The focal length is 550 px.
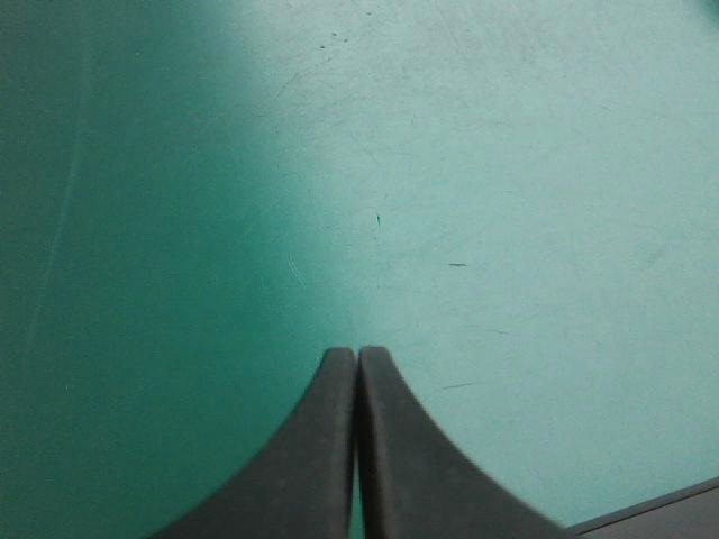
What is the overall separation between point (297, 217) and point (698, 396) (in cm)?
21.1

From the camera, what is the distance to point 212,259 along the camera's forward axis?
306 mm

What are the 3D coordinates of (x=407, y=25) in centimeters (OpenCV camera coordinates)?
(3.4, -14.3, 36.7)

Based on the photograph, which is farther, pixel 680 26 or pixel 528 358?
pixel 680 26

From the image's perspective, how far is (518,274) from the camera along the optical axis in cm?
28.2

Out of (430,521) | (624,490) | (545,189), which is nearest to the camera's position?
(430,521)

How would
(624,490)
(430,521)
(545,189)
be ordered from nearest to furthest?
1. (430,521)
2. (624,490)
3. (545,189)

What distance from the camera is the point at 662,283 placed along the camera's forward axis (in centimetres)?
27.2

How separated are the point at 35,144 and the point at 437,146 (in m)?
0.25

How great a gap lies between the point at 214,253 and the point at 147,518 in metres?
0.13

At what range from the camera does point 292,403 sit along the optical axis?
0.27 metres

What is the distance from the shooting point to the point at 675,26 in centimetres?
34.3

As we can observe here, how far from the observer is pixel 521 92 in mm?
333

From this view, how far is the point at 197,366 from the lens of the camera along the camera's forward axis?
0.28 m

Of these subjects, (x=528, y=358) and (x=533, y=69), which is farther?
(x=533, y=69)

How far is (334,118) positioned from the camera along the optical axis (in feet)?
1.11

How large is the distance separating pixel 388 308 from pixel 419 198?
0.07m

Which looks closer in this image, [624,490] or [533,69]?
[624,490]

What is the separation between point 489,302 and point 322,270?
0.09 m

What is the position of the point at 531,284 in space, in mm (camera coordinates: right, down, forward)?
(89, 21, 279)

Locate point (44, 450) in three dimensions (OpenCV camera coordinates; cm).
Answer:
(-14.9, 10.0, 26.9)

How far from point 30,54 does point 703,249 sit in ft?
1.43

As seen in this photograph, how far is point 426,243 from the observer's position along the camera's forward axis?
0.30 m
